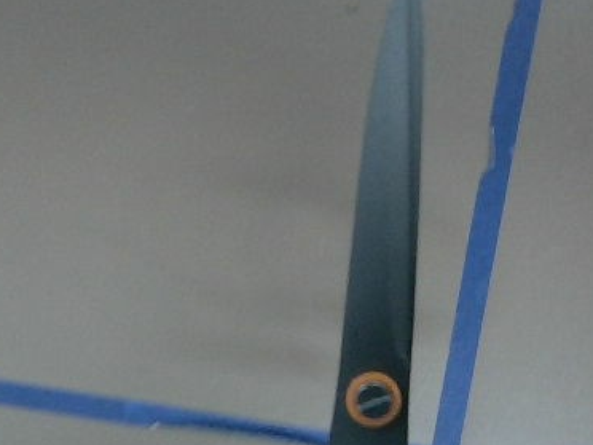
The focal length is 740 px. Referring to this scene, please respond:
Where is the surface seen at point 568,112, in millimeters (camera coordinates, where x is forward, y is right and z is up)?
(251, 92, 37)

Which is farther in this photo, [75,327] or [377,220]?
[75,327]

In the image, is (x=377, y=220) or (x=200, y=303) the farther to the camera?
(x=200, y=303)

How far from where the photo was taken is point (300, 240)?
26.3cm

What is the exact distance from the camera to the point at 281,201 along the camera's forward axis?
0.861 ft

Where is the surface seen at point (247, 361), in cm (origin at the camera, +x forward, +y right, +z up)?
(27.0, -1.8, -5.1)

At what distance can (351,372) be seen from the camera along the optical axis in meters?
0.143

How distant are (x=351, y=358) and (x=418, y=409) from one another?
5.30 inches

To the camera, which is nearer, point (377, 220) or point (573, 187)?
point (377, 220)

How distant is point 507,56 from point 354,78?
0.052 m

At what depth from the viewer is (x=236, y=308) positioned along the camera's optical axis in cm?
26.8

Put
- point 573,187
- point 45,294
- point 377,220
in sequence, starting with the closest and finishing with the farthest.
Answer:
point 377,220 < point 573,187 < point 45,294

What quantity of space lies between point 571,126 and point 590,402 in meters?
0.098

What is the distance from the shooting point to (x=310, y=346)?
267 mm

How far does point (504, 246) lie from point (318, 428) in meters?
0.095

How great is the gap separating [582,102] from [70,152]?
0.586 feet

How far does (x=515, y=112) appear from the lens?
0.828 feet

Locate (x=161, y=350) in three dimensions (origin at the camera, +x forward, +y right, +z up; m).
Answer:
(0.272, -0.050, -0.047)

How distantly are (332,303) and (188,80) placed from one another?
3.68 inches

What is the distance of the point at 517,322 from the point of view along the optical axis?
0.260 meters

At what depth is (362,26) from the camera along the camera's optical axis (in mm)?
254

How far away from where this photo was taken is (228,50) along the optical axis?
0.258 metres

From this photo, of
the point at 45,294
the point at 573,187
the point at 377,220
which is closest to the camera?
the point at 377,220
